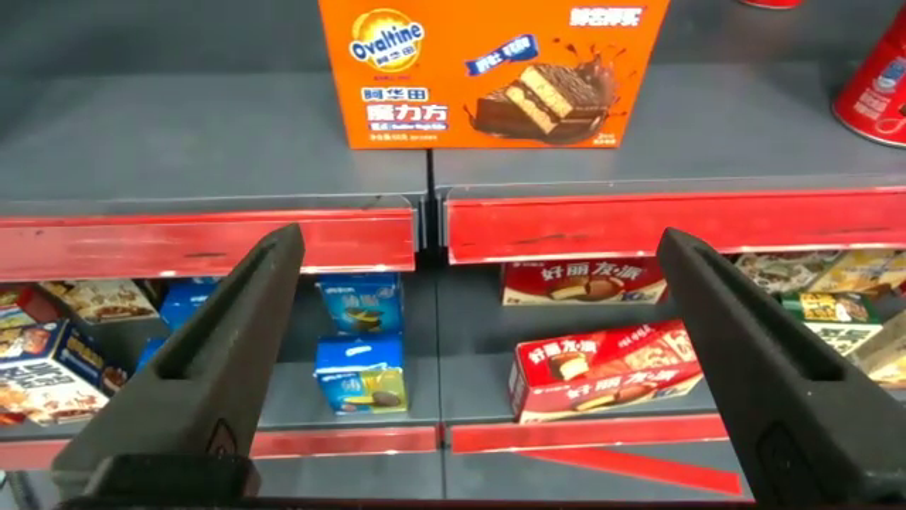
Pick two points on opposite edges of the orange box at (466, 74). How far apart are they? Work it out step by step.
Physical size ≈ 17.6 cm
Edge pixels: (334, 74), (643, 74)
Apparent size = 643 − 334 = 309 px
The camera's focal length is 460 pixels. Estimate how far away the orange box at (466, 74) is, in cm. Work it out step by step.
Distance from the camera = focal length × physical size / apparent size = 460 × 17.6 / 309 = 26.2 cm
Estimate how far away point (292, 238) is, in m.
0.11
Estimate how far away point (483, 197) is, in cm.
28.9
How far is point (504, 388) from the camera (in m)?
0.62
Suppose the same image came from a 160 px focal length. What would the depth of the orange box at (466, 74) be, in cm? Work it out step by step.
Distance from the camera = focal length × physical size / apparent size = 160 × 17.6 / 309 = 9.1 cm
